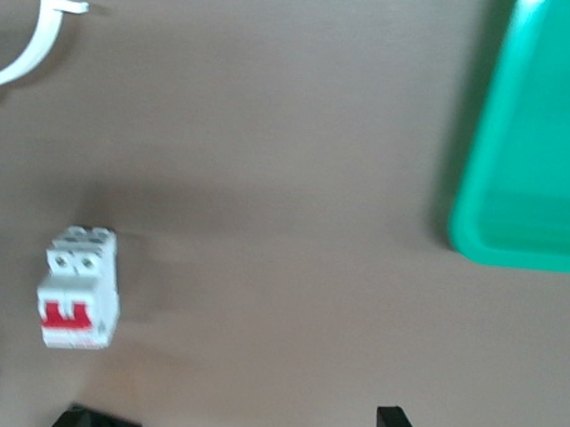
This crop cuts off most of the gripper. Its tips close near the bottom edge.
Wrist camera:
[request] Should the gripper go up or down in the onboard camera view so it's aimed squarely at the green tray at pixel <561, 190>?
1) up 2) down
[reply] 1
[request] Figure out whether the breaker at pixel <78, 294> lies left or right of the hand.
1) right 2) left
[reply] 2
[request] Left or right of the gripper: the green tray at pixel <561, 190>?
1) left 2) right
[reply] 2
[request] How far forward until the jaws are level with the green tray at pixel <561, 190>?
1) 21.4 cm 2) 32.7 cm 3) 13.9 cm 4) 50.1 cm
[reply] 1
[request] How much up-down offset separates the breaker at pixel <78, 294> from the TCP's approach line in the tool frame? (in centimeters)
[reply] up: 0.6 cm
